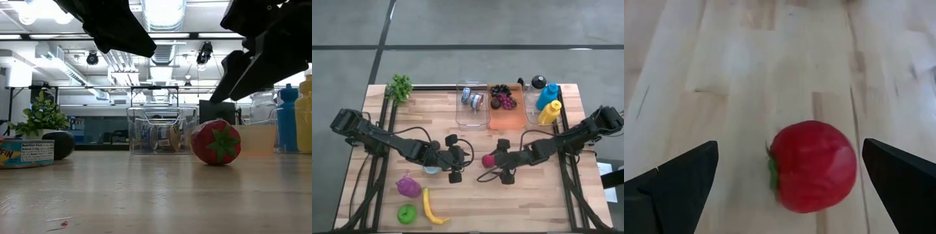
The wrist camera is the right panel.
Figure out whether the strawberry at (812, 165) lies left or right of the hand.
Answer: right
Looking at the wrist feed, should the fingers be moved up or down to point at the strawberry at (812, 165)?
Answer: down
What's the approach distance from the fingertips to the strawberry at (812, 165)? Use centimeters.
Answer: 2
